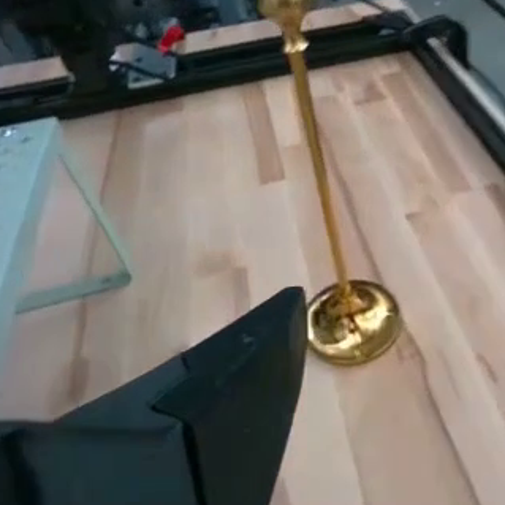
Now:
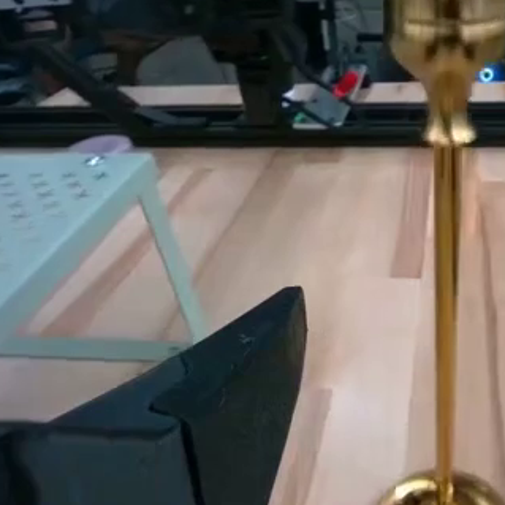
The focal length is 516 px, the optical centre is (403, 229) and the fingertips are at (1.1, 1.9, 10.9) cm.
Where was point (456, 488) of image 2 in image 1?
[353, 287]
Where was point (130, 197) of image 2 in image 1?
[54, 155]
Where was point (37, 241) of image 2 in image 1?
[3, 207]
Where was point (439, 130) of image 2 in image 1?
[294, 52]
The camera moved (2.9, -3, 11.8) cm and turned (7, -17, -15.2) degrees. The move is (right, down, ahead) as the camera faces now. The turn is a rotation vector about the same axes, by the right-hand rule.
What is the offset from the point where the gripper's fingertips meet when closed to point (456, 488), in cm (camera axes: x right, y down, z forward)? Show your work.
Same point in image 1: (353, 287)
Lens distortion: small
With the camera's turn undone = (353, 287) rotated by (-7, 17, 15.2) degrees = (484, 358)
Parallax in y = 358 - 488 = -130 px
Pixels from centre = 358 - 229 = 129 px
Depth = (focal length * move down - pixels from centre * move ahead) / parallax = (516 * (-3) - 129 * 11.8) / (-130) = (-1548 - 1522.2) / (-130) = -3070.2 / (-130) = 23.6 cm
Right of the camera = (x - centre x) * depth / focal length = (456 - 403) * 23.6 / 516 = 2.4 cm
Down from the camera = (y - centre y) * depth / focal length = (488 - 229) * 23.6 / 516 = 11.8 cm
Offset = (right, down, depth) - fingertips = (2.4, 11.8, 23.6) - (1.1, 1.9, 10.9) = (1.3, 9.9, 12.7) cm
Between the fingers? no
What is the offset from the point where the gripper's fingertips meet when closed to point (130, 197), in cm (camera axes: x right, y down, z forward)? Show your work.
Same point in image 1: (54, 155)
Lens distortion: small
With the camera's turn undone = (54, 155) rotated by (-7, 17, 15.2) degrees = (265, 166)
Parallax in x = 265 - 130 = 135 px
Pixels from centre = 265 - 403 = -138 px
Depth = (focal length * move right - pixels from centre * move ahead) / parallax = (516 * 2.9 - (-138) * 11.8) / 135 = (1496.4 - (-1628.4)) / 135 = 3124.8 / 135 = 23.1 cm
Right of the camera = (x - centre x) * depth / focal length = (130 - 403) * 23.1 / 516 = -12.2 cm
Down from the camera = (y - centre y) * depth / focal length = (197 - 229) * 23.1 / 516 = -1.4 cm
Offset = (right, down, depth) - fingertips = (-12.2, -1.4, 23.1) - (1.1, 1.9, 10.9) = (-13.3, -3.3, 12.2) cm
Between the fingers? no
